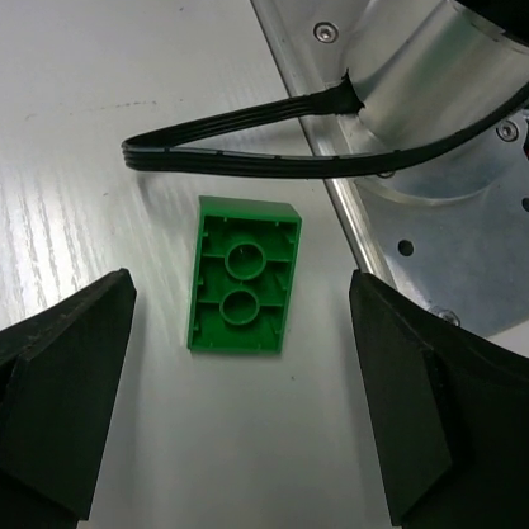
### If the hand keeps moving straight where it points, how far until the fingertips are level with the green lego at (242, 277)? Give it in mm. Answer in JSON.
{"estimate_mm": 8}

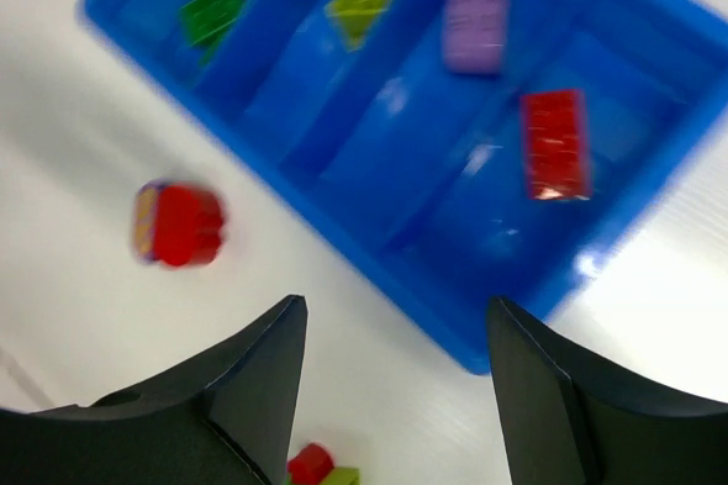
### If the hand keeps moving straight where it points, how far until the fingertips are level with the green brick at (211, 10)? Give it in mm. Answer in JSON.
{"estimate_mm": 272}

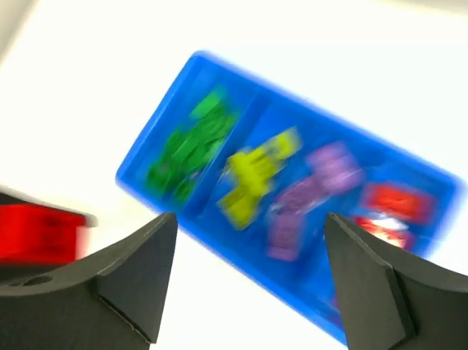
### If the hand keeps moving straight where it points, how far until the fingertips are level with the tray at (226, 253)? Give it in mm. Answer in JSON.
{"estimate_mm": 77}

